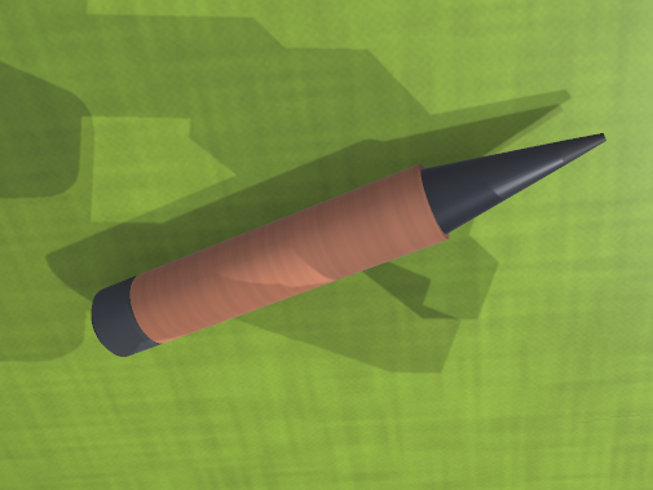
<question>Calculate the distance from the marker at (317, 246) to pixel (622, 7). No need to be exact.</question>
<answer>2 inches</answer>
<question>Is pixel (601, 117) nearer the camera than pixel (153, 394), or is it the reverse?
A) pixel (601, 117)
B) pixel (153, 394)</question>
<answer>A</answer>
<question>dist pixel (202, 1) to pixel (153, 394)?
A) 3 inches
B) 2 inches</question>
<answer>A</answer>
